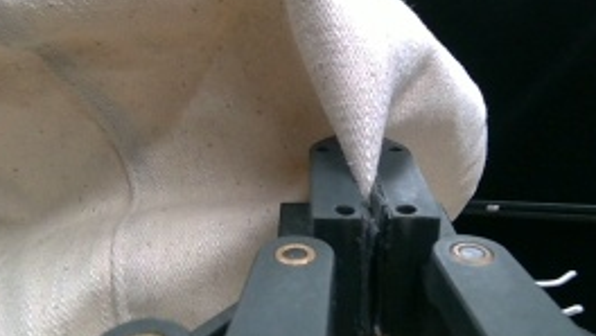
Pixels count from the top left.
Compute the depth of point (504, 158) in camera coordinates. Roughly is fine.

126 cm

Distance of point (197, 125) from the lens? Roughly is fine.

15 cm

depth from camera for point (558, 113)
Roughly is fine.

117 cm

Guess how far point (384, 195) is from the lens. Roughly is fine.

9 cm

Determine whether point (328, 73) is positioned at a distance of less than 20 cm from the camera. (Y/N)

Y

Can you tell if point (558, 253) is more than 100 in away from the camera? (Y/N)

N

